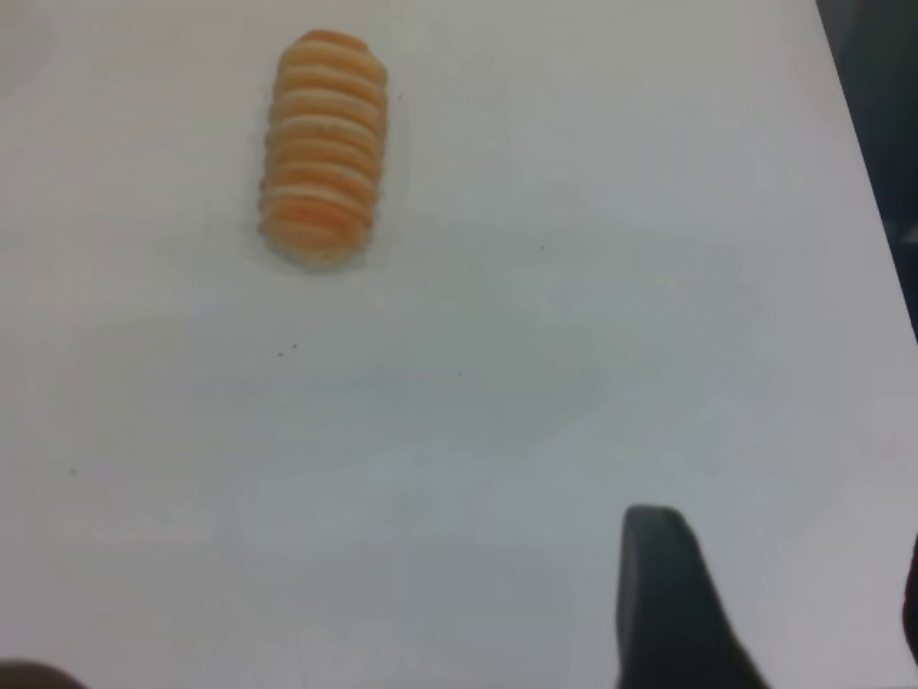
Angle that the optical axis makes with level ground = 63 deg
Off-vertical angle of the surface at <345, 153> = 69 deg
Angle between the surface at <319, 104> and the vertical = 84 deg
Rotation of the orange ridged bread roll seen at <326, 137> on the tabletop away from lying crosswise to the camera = 89 deg
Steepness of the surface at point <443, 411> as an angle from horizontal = 0 deg
